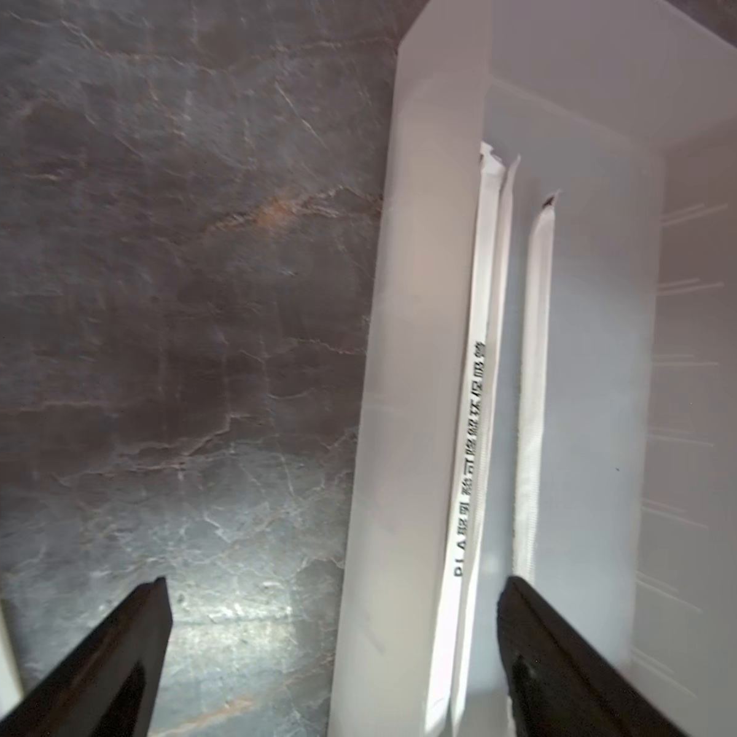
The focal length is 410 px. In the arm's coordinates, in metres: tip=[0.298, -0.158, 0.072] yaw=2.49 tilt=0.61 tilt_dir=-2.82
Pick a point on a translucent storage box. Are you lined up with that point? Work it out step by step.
Translucent storage box: at (643, 121)
Where the gripper would land, going straight down: (269, 515)
Offset right in the picture ≈ 0.182 m
Offset up in the picture ≈ 0.164 m
Picture right, in the arm's axes = (cos(yaw), sin(yaw)) = (cos(2.49), sin(2.49)) = (-0.795, 0.606)
Picture up, in the arm's axes = (-sin(yaw), cos(yaw)) = (-0.606, -0.795)
Move = offset right * picture right + offset up * picture up = 0.182 * (-0.795, 0.606) + 0.164 * (-0.606, -0.795) = (-0.244, -0.020) m
New position = tip + move = (0.298, -0.158) + (-0.244, -0.020) = (0.054, -0.178) m
Length of the move = sqrt((-0.244)^2 + (-0.020)^2) = 0.245 m
Lined up (within 0.02 m)? 0.245 >= 0.02, so no
